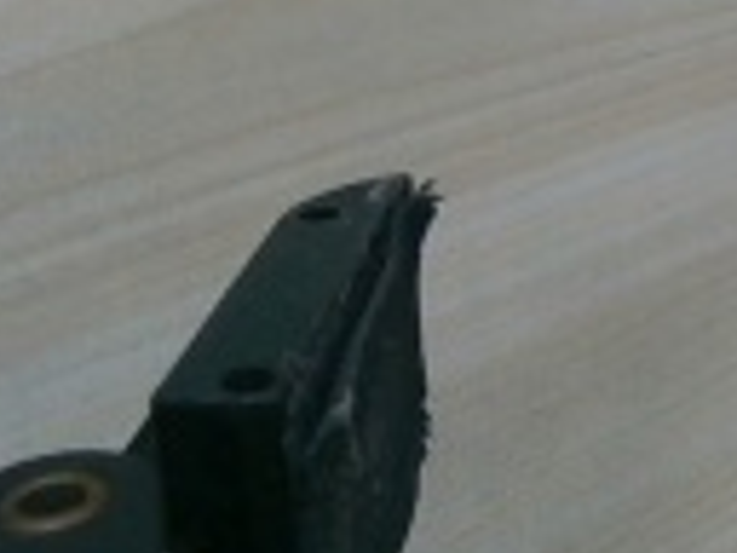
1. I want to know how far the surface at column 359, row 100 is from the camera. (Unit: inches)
About 7in.
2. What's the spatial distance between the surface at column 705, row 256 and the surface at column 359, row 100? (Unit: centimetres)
About 5cm.
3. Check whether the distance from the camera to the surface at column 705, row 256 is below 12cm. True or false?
False.
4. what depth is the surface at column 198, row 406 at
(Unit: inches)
About 3in.
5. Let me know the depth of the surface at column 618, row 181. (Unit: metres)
About 0.17m.
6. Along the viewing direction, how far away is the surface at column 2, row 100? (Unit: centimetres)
About 17cm.
